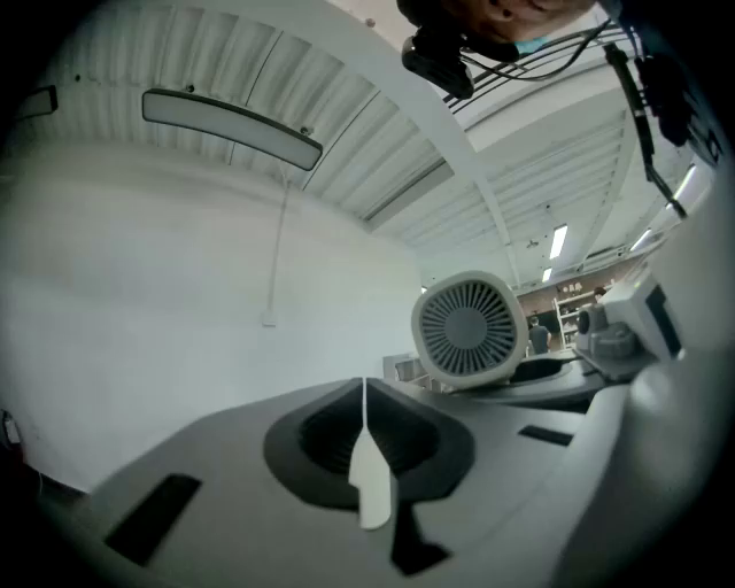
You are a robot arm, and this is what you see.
Find the depth of the spot at pixel x=341, y=256.
=> 1.52 m
What's the range from the camera to the spot at pixel x=307, y=246?
=> 1.31 m
Camera distance of the spot at pixel x=246, y=391?
=> 0.79 m
